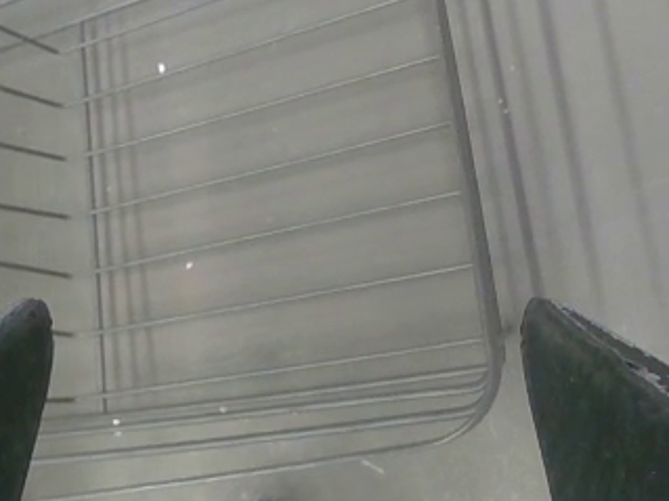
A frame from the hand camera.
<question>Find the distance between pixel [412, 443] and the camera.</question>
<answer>Approx. 0.358 meters</answer>
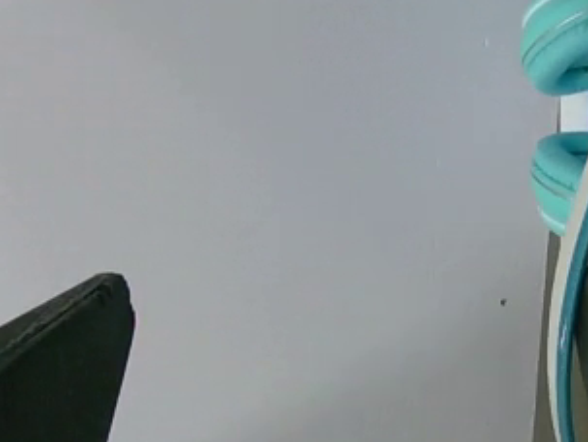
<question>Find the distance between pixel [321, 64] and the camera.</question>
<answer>Approx. 0.557 meters</answer>
